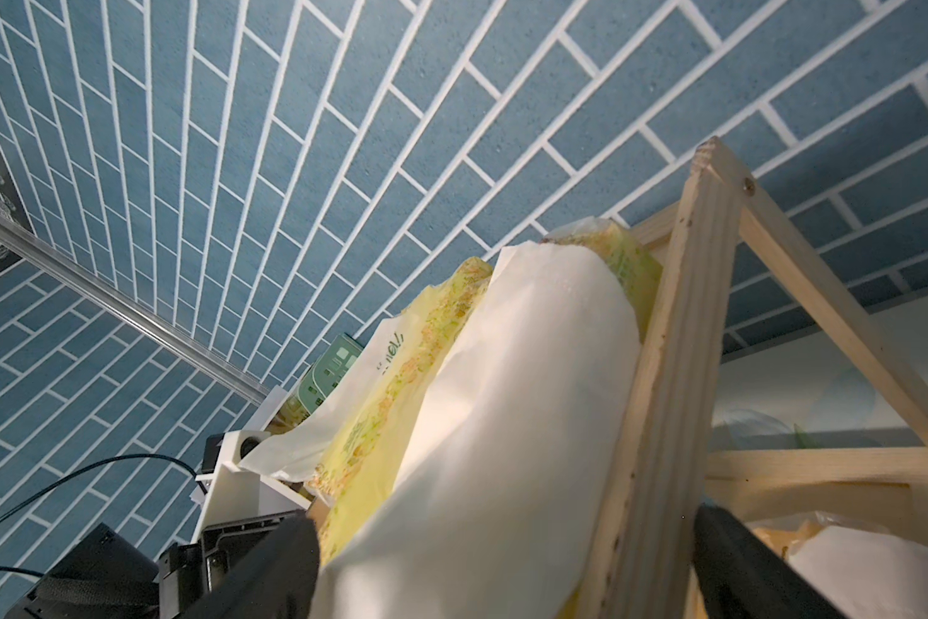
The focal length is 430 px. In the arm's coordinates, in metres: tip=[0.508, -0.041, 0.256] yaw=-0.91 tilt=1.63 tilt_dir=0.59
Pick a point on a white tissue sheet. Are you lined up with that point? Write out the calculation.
White tissue sheet: pixel (504, 419)
Where the gripper would land if lowered vertically: (496, 529)
Error right in the image ~ 0.015 m
Error up in the image ~ 0.013 m
Image right, in the arm's axes = (cos(yaw), sin(yaw)) = (cos(-0.91), sin(-0.91)) = (0.614, -0.790)
Image up, in the arm's axes = (-sin(yaw), cos(yaw)) = (0.790, 0.614)
Move = error right * image right + error up * image up = 0.015 * (0.614, -0.790) + 0.013 * (0.790, 0.614) = (0.019, -0.004) m
Target = tip + move = (0.508, -0.041) + (0.019, -0.004) = (0.527, -0.045) m
Length of the move = sqrt(0.019**2 + (-0.004)**2) = 0.019 m
Lined up (within 0.02 m)? 0.019 < 0.02, so yes
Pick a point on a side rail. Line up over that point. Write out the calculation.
Side rail: pixel (661, 419)
Where the gripper would land if lowered vertically: (496, 529)
Error right in the image ~ 0.039 m
Error up in the image ~ 0.014 m
Image right, in the arm's axes = (cos(yaw), sin(yaw)) = (cos(-0.91), sin(-0.91)) = (0.614, -0.790)
Image up, in the arm's axes = (-sin(yaw), cos(yaw)) = (0.790, 0.614)
Move = error right * image right + error up * image up = 0.039 * (0.614, -0.790) + 0.014 * (0.790, 0.614) = (0.035, -0.022) m
Target = tip + move = (0.508, -0.041) + (0.035, -0.022) = (0.543, -0.063) m
Length of the move = sqrt(0.035**2 + (-0.022)**2) = 0.041 m
Lined up before the move (within 0.02 m)? 0.041 >= 0.02, so no
